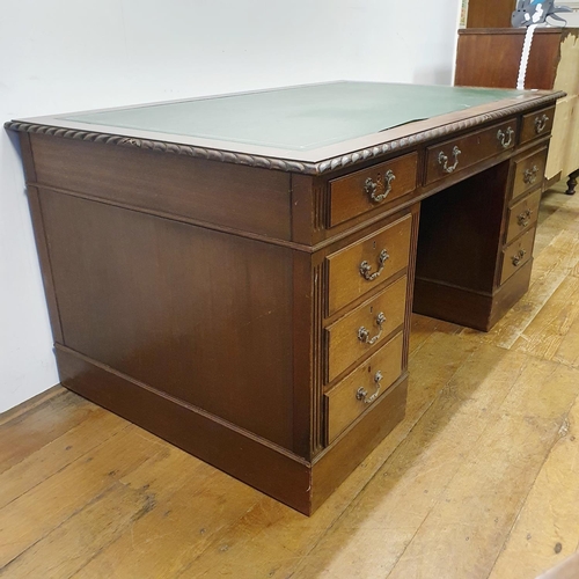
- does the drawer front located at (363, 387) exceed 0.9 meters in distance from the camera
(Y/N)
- Y
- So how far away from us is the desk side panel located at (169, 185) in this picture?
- 1.89 meters
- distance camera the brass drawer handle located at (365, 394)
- 2.04 meters
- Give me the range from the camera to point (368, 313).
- 1.97 meters
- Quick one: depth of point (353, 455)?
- 2.07 meters
